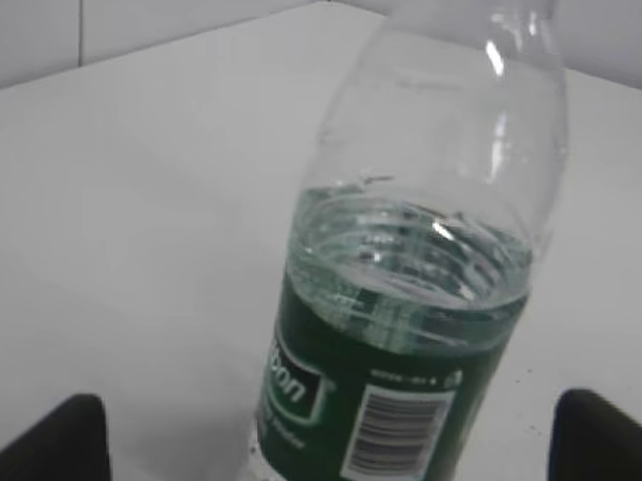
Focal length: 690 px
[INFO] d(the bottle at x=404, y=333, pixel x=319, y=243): 1.1 in
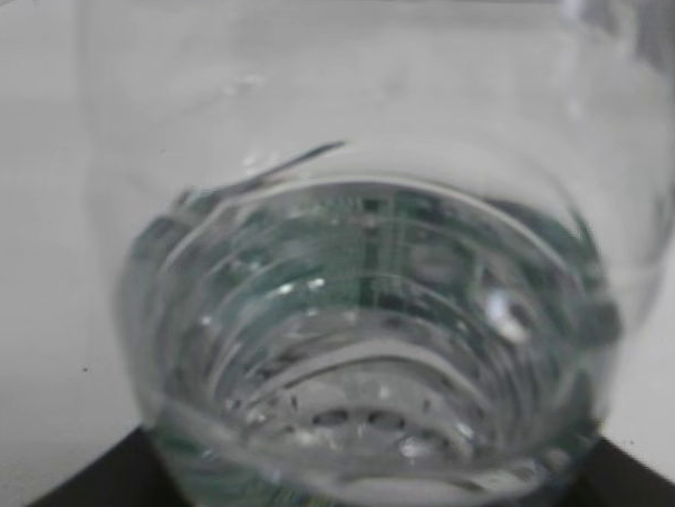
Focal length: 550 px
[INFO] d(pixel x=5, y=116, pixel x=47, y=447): 9.2 in
